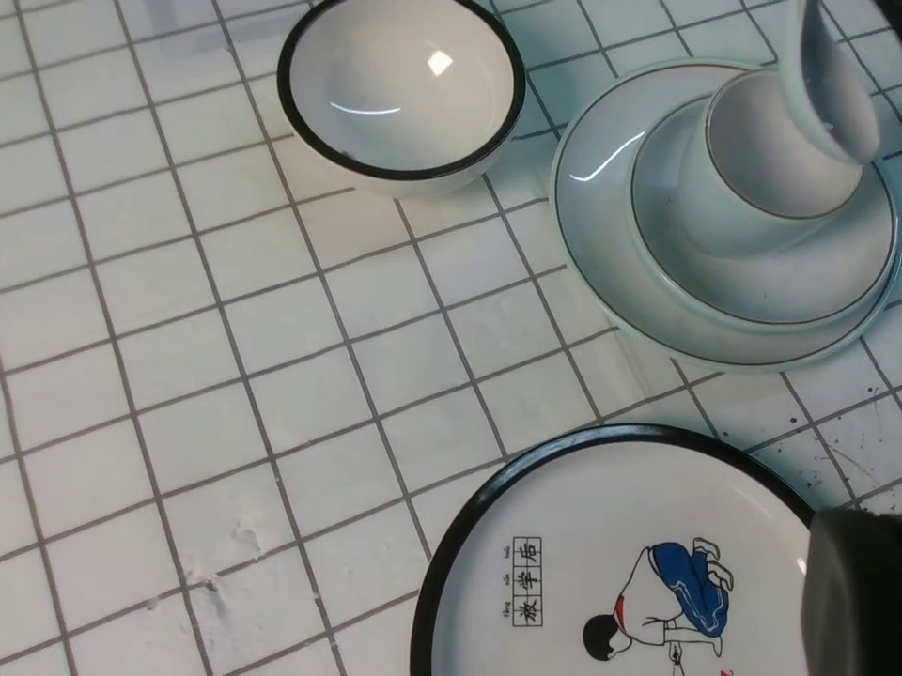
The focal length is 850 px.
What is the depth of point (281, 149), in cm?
43.5
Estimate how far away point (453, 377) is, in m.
0.40
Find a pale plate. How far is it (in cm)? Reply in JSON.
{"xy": [599, 236], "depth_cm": 42.5}
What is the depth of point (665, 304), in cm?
40.8
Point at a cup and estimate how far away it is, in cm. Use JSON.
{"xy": [749, 177], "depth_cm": 38.1}
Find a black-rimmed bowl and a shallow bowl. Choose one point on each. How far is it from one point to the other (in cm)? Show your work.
Black-rimmed bowl: at (401, 84), depth ≈ 43.0 cm
Shallow bowl: at (795, 281), depth ≈ 41.6 cm
Gap across the image ≈ 22.0 cm
Depth gap = 43.0 - 41.6 = 1.4 cm
Straight-line distance = √(gap across the image² + depth gap²) = √(22.0² + 1.4²) = 22.0 cm
